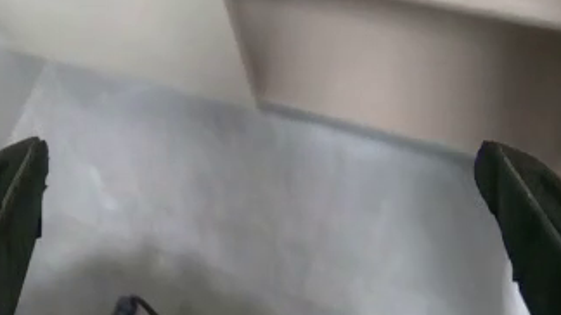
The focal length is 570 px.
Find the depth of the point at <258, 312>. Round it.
83 cm.
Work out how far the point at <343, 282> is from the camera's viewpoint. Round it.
83 cm.
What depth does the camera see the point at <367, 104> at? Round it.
81 cm.
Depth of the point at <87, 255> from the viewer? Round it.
88 cm.
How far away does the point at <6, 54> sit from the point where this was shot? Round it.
86 cm.
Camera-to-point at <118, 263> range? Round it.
87 cm.
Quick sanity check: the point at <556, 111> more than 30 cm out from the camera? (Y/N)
Y.
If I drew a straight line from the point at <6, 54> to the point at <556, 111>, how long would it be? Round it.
80 cm.
